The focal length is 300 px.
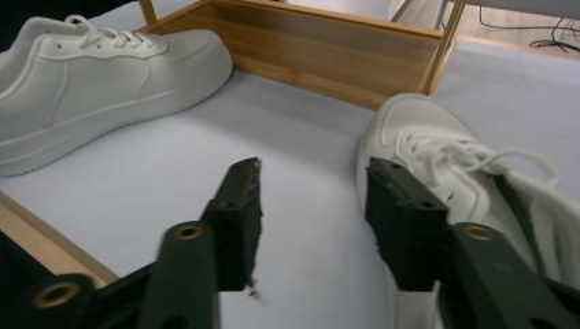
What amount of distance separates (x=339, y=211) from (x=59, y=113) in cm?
27.7

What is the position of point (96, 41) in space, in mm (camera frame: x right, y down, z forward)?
(-187, -119, 285)

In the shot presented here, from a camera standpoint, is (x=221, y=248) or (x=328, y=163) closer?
(x=221, y=248)

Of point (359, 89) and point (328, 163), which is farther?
point (359, 89)

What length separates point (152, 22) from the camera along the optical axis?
1.635 ft

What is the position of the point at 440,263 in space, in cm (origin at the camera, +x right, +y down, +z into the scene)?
(3.7, 2.4, 7.3)

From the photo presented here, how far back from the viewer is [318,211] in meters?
0.252

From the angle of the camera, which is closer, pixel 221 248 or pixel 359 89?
pixel 221 248

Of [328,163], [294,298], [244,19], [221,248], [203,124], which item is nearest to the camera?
[221,248]

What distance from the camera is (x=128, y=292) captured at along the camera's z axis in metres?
0.061

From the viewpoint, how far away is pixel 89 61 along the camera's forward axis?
0.276m

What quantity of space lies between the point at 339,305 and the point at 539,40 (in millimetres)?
2381

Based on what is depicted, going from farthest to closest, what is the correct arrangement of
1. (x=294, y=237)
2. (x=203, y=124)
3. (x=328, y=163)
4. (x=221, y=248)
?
(x=203, y=124), (x=328, y=163), (x=294, y=237), (x=221, y=248)

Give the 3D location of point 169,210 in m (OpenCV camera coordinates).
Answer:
(-0.104, 0.040, 0.256)

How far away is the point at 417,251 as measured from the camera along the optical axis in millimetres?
73

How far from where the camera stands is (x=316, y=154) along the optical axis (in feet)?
0.972

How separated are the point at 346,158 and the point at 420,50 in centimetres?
24.4

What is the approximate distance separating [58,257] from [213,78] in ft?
0.761

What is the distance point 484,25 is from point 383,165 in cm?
244.4

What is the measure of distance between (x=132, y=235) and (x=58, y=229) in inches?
2.58

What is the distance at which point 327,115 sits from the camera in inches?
13.24

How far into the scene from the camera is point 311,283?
0.694 feet

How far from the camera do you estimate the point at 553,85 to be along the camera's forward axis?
0.366 m
